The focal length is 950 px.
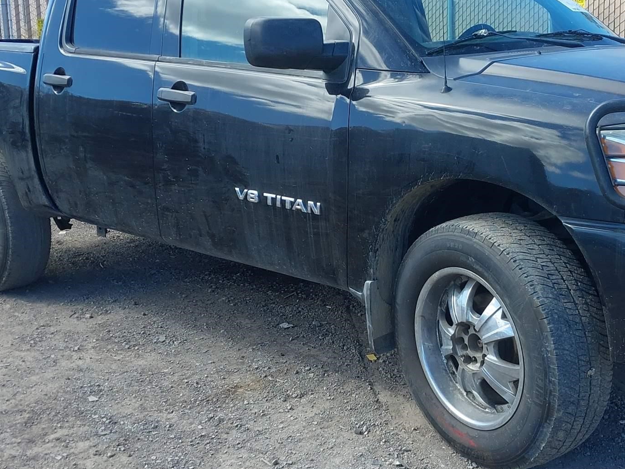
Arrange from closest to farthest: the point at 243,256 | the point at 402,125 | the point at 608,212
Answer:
the point at 608,212 → the point at 402,125 → the point at 243,256

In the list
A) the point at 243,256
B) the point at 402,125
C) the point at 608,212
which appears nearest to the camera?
the point at 608,212

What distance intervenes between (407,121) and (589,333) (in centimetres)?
99

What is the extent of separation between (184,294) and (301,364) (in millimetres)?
1376

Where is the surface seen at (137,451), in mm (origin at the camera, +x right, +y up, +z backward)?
(-650, -814, -3697)

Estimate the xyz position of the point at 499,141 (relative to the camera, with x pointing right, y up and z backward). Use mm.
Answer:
(621, 309, -3106)

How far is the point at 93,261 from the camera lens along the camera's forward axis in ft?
21.3

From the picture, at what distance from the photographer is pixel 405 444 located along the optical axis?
366 centimetres

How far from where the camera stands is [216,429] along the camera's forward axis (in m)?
3.86

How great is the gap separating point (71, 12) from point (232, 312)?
180 centimetres

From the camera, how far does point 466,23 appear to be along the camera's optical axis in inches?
155

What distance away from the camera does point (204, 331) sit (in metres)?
5.01

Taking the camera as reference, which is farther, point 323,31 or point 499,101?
point 323,31

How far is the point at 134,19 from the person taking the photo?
4.67 metres

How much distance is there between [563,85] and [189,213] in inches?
75.0

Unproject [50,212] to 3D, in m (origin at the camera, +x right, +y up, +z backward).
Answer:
(-1.42, 0.12, -5.34)

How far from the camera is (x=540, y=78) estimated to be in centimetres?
325

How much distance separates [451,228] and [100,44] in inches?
92.8

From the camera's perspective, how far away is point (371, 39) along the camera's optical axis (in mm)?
3643

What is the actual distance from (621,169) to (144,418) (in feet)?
7.20

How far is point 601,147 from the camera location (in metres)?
2.87

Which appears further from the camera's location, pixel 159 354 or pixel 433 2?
pixel 159 354
